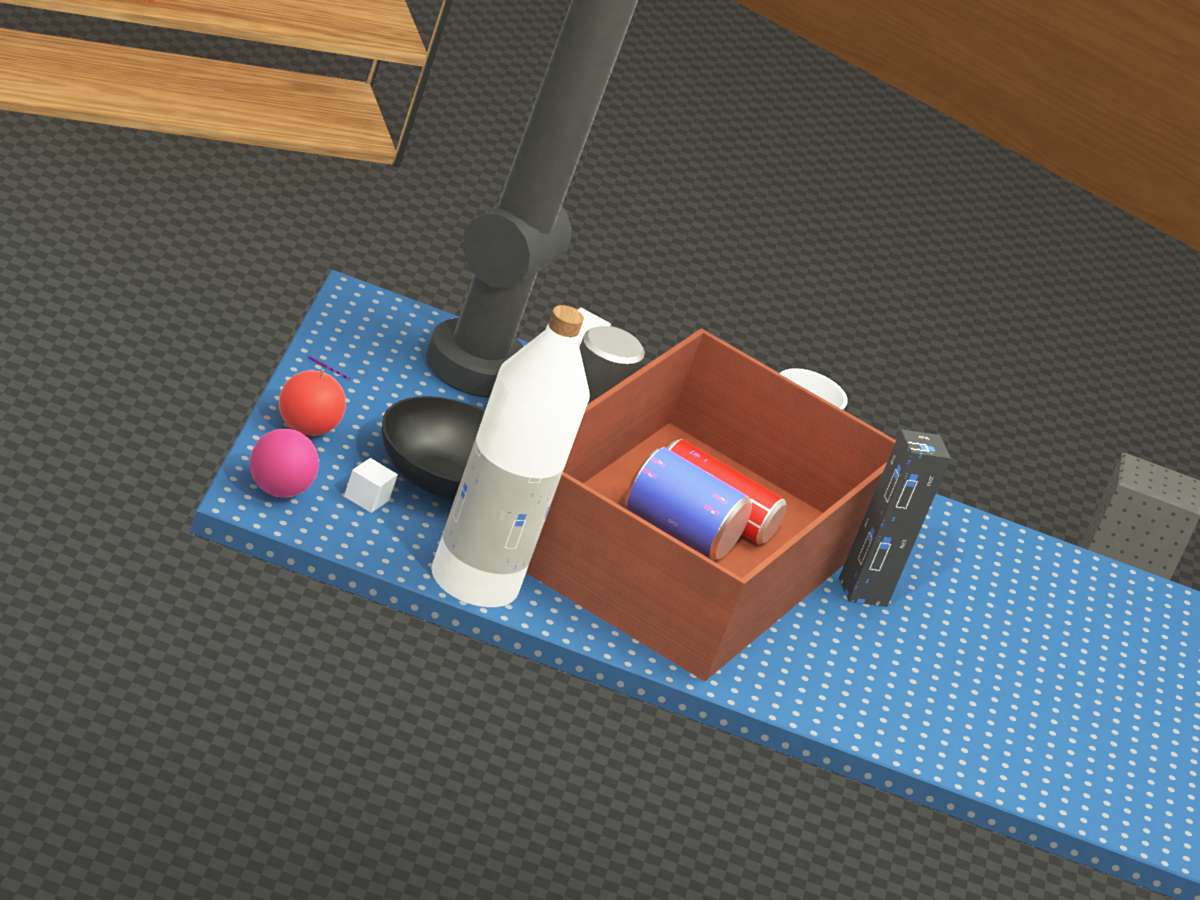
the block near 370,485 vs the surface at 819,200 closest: The block near 370,485
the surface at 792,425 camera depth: 12.5 ft
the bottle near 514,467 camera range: 11.2 ft
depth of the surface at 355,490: 11.8 ft
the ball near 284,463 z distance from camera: 11.5 ft
